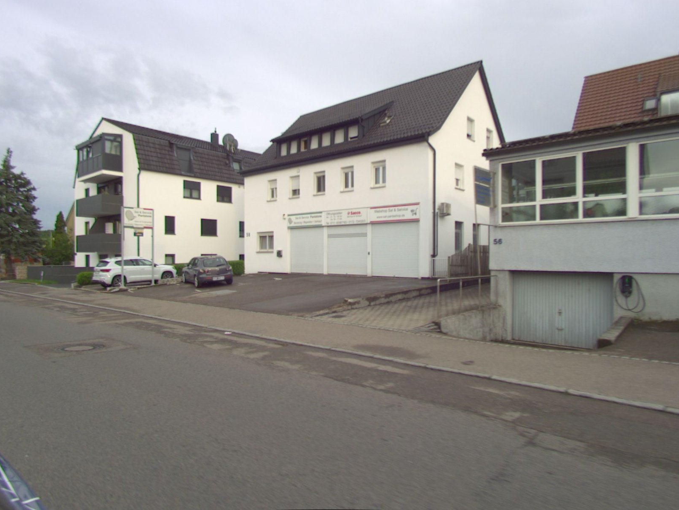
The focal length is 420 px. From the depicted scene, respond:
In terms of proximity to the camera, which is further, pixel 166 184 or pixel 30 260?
pixel 30 260

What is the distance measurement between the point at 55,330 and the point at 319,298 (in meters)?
7.92

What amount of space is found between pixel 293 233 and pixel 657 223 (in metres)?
19.2

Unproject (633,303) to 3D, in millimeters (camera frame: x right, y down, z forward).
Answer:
(7370, 1187, 10769)

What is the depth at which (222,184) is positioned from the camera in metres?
35.1

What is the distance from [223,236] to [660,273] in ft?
99.6

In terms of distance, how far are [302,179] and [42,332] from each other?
58.1 ft

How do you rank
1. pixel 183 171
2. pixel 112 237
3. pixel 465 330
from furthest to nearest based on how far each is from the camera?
pixel 183 171, pixel 112 237, pixel 465 330

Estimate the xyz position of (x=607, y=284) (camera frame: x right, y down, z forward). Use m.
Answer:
(7.16, 0.77, 11.45)

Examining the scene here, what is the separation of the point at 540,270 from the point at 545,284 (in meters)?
0.58

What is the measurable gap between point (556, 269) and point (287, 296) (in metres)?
9.21

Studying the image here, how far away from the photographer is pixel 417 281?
20.8 meters

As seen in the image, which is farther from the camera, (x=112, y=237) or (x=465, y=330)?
(x=112, y=237)

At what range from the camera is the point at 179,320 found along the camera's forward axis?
1165 centimetres

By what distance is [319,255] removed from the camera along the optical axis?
25.0m

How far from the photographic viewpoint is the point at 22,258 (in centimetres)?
4024

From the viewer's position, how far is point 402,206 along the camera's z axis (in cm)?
2116

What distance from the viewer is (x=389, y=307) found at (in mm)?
13336

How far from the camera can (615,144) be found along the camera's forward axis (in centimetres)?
1097

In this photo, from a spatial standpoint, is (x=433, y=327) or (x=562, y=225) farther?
(x=562, y=225)

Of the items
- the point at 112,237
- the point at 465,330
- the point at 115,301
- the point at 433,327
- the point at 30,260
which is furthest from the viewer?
the point at 30,260

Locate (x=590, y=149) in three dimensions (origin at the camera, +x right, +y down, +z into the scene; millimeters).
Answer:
(6646, -2702, 11339)

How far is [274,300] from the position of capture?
1522 cm
